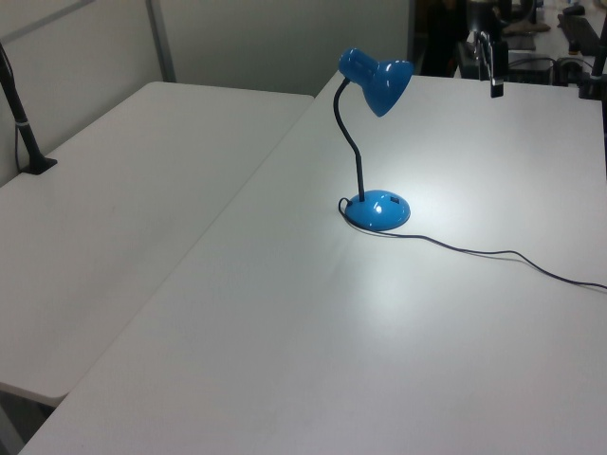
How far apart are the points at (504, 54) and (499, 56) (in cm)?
1.3
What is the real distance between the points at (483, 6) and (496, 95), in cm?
15.5
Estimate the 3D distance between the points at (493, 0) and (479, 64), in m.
0.153
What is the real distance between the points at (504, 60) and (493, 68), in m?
0.021
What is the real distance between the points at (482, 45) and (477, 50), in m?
0.047
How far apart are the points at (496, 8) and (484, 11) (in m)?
0.020
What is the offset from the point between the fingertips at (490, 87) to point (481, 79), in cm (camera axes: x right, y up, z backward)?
-0.7, 2.5, -3.4
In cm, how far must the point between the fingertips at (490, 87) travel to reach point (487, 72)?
4.5
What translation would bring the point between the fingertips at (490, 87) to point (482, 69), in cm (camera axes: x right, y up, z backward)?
-0.9, 4.0, -2.4
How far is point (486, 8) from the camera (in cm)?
97.0
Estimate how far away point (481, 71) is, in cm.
111.0
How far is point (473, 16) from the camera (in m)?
0.991
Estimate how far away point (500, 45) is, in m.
0.974
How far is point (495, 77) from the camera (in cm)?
99.7
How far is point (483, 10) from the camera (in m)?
0.975
